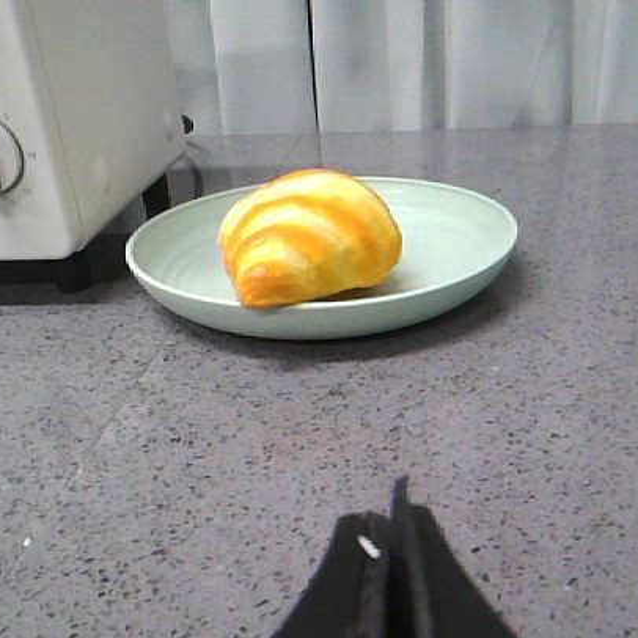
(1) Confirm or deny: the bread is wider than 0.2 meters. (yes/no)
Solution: no
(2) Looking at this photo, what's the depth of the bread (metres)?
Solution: 0.315
